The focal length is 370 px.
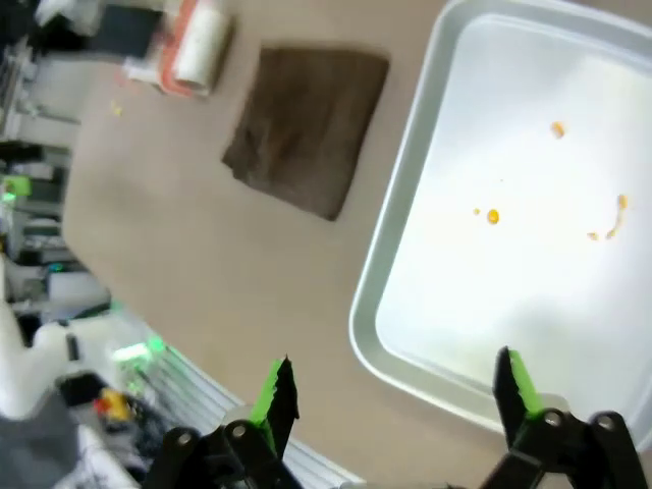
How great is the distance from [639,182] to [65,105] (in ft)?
11.516

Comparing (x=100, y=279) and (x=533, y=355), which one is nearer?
(x=533, y=355)

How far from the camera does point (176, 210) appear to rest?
479mm

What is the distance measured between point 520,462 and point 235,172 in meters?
0.399

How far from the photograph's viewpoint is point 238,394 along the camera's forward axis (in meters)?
0.429

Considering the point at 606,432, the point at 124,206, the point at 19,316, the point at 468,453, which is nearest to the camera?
the point at 606,432

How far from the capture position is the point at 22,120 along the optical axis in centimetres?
191.5

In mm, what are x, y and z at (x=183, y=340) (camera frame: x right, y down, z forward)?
(-188, 118, 482)

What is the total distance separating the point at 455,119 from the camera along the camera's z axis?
291 millimetres

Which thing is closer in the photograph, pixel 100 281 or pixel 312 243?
pixel 312 243

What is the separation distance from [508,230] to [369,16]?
253 mm

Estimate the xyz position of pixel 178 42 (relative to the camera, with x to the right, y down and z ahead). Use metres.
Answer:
(-0.175, -0.264, 0.386)

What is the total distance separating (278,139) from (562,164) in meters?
0.274

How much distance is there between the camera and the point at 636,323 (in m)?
0.215

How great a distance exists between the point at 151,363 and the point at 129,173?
41.0 centimetres

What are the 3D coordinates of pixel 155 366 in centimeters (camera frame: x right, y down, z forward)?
(-35.2, 23.7, 71.9)

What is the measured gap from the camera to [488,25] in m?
0.268

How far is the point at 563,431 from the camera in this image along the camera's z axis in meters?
0.075

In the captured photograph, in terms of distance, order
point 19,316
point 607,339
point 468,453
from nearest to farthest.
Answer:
point 607,339 < point 468,453 < point 19,316

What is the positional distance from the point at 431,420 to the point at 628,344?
0.613 ft

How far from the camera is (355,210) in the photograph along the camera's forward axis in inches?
13.49

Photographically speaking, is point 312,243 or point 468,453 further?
point 312,243

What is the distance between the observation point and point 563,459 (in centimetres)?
7.4
